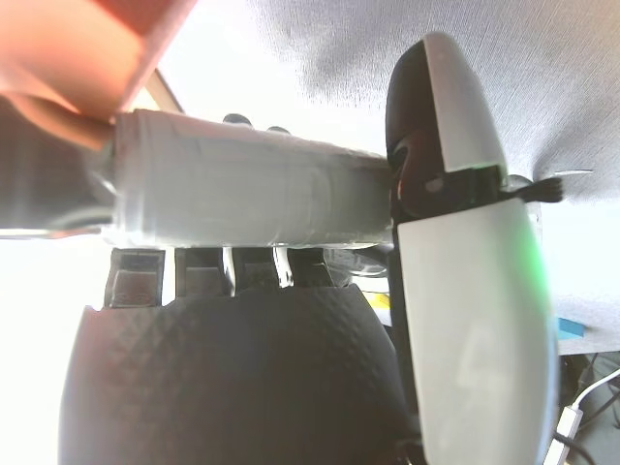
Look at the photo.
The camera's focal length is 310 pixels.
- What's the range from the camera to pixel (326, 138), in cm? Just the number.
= 19.2
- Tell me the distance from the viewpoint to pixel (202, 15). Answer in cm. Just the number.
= 13.8
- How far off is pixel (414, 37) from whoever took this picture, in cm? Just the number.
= 11.8
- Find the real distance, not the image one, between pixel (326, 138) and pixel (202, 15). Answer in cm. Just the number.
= 9.0
